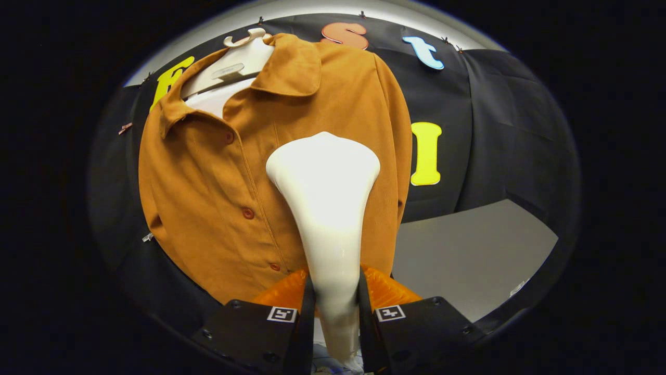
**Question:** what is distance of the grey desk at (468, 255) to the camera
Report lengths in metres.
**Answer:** About 0.241 metres

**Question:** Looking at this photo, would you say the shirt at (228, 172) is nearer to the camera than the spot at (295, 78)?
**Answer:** No

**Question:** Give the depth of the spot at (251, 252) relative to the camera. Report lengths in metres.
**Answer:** About 0.188 metres

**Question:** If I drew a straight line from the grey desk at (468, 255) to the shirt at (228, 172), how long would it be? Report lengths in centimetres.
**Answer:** About 41.8 centimetres

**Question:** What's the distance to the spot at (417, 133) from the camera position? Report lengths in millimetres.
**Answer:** About 627 millimetres

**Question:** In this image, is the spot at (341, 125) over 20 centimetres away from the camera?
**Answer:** No

